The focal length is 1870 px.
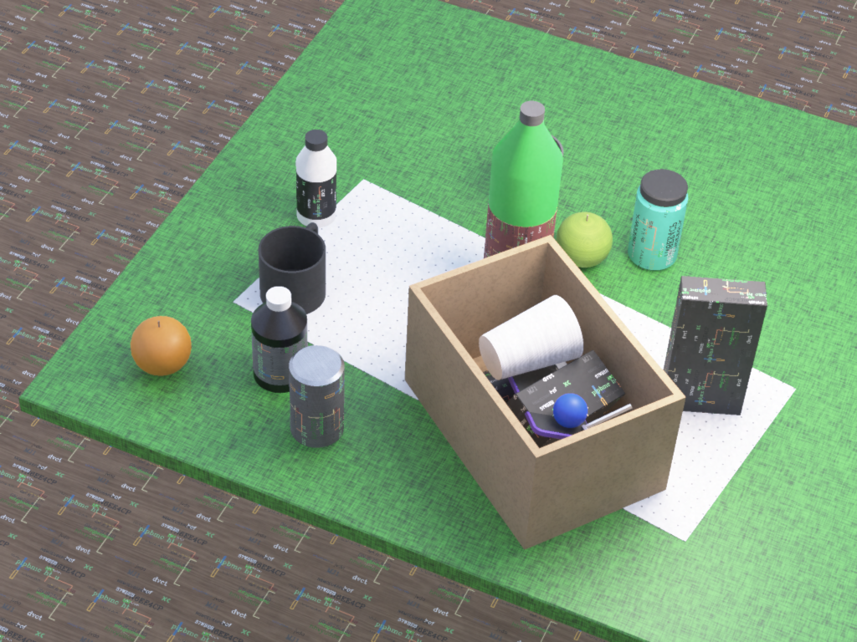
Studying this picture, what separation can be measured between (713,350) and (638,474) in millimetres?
186

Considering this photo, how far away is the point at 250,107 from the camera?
4186 millimetres

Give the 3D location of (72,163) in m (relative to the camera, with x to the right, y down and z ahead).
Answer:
(-0.768, -0.340, 4.034)

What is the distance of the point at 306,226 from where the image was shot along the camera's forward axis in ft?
8.080

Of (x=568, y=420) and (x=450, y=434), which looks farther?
(x=450, y=434)

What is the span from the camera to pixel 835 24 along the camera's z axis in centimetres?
448.4

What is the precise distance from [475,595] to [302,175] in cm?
107.2

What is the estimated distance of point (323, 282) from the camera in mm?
2437

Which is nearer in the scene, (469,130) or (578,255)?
(578,255)

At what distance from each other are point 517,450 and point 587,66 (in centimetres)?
90.3

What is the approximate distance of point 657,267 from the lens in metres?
2.521

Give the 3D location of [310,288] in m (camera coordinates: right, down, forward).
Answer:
(-0.152, -0.042, 2.417)

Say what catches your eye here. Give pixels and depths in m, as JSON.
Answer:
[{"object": "bottle", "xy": [276, 338], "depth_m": 2.282}, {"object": "cup", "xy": [532, 340], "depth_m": 2.197}]

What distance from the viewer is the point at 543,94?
278.1 cm

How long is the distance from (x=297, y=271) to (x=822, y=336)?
693mm

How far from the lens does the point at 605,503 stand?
221.8 cm

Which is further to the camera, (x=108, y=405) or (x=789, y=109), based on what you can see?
(x=789, y=109)

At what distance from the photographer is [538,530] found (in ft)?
7.161
